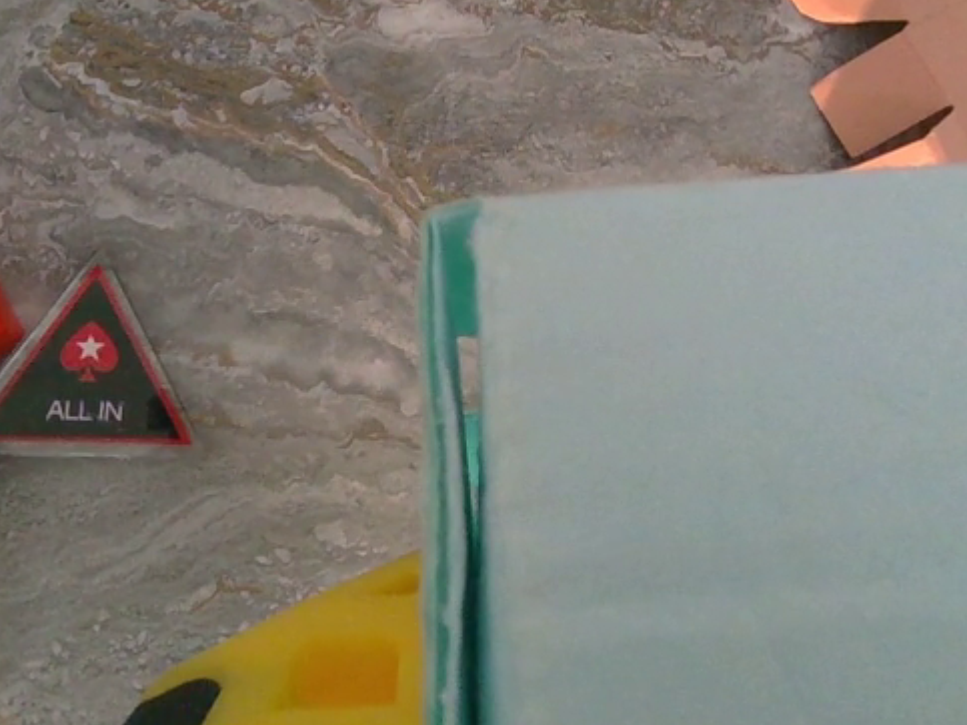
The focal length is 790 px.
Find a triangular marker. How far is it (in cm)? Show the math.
Position in the image: (87, 391)
Endpoints: (16, 352), (136, 452)
Span in the image = √((136 - 16)² + (452 - 352)²) = 156 px
True span ≈ 4.3 cm
Depth = focal length × true span / span in the image = 790 × 4.3 / 156 = 21.8 cm
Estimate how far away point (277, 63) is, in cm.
25.9
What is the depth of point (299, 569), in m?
0.241
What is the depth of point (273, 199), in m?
0.253
